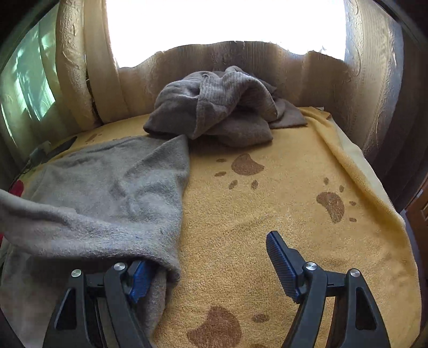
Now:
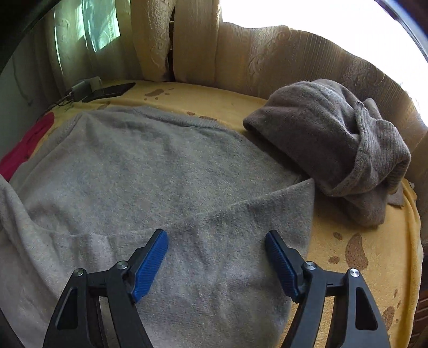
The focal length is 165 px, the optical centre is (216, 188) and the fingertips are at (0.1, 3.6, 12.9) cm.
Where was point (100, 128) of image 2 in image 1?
[61, 170]
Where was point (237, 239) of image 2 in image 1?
[140, 178]
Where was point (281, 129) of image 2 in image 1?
[159, 120]
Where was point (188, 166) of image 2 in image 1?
[114, 164]
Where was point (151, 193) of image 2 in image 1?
[97, 184]
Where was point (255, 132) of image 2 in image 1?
[151, 131]
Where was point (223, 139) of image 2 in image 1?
[133, 143]
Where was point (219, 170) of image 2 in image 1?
[131, 159]
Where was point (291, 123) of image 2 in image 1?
[162, 113]
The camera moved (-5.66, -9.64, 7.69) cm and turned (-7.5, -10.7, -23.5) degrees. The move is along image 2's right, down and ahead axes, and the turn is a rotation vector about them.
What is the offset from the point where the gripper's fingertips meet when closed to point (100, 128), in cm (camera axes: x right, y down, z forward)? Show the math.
Same point in image 1: (61, 170)
Lens distortion: too large to triangulate
Estimated depth ≈ 19.3 cm
Right of the camera ≈ -17.7 cm
Down from the camera ≈ -9.0 cm
Offset = (right, down, depth) - fingertips = (-17.7, -9.0, 19.3) - (0.1, 3.6, 12.9) = (-17.8, -12.6, 6.4) cm
Between the fingers? no
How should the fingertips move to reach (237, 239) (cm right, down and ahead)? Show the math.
Same point in image 1: (140, 178)
Lens distortion: small
With the camera's turn undone = (140, 178) rotated by (7.5, 10.7, 23.5) degrees = (186, 135)
Shift in y = 135 - 239 = -104 px
Pixels from centre = 135 - 188 = -53 px
Depth = (focal length × move down - pixels from centre × move ahead) / shift = (165 × (-9.64) - (-53) × 7.69) / (-104) = (-1590.6 - (-407.57)) / (-104) = -1183.03 / (-104) = 11.4 cm
Right of the camera = (x - centre x) × depth / focal length = (237 - 216) × 11.4 / 165 = 1.5 cm
Down from the camera = (y - centre y) × depth / focal length = (239 - 188) × 11.4 / 165 = 3.5 cm
Offset = (right, down, depth) - fingertips = (1.5, 3.5, 11.4) - (0.1, 3.6, 12.9) = (1.4, -0.1, -1.5) cm
Between the fingers? yes
